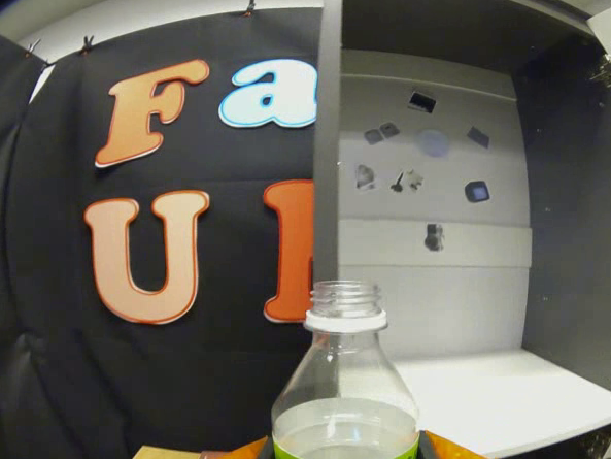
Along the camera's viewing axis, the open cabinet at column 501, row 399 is twenty-eight centimetres out.
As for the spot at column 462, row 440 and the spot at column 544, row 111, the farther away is the spot at column 544, row 111.
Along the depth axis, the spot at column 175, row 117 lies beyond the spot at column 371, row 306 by sixty centimetres.
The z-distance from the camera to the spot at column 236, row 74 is seventy-three centimetres.
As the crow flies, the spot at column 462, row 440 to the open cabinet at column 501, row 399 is eleven centimetres.
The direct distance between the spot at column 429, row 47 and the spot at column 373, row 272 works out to forty-nine centimetres.
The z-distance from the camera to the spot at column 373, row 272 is forty-nine centimetres.
